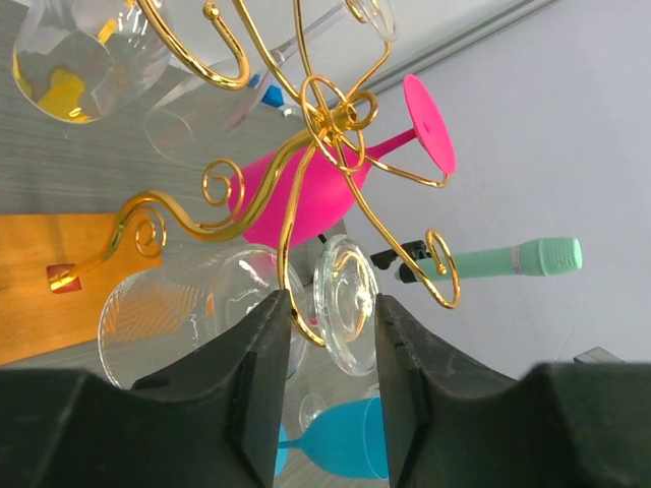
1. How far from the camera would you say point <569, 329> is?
72.0 cm
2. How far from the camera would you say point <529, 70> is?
74.7 cm
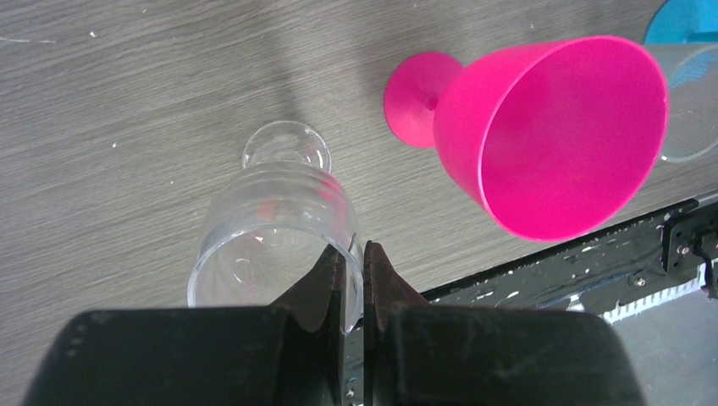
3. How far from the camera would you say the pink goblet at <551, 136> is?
20.0 cm
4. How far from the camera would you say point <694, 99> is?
22.6 cm
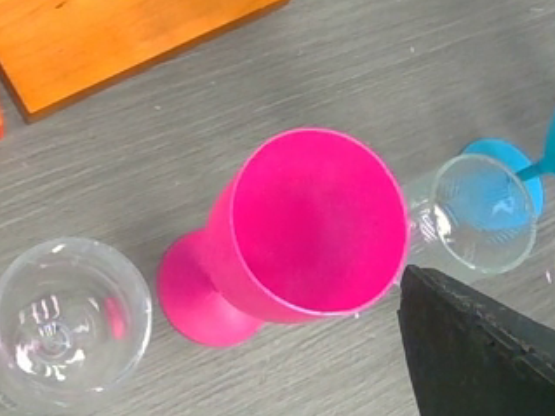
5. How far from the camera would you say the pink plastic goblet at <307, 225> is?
39.9 cm
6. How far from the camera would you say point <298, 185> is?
38.1 cm
